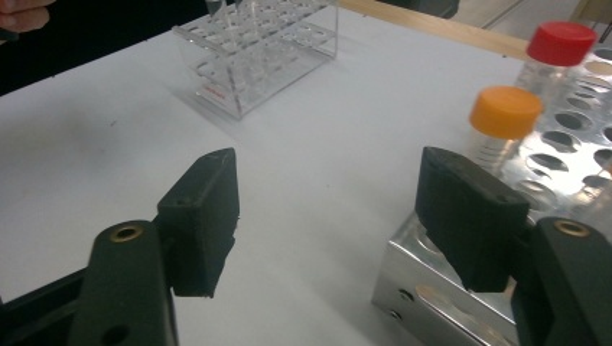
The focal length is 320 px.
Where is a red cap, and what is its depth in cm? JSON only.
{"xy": [562, 42], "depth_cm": 12.2}
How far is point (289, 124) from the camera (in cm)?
30.4
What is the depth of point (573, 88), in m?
0.200
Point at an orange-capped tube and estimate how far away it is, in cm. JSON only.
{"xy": [507, 110], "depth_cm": 10.6}
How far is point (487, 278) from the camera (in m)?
0.074
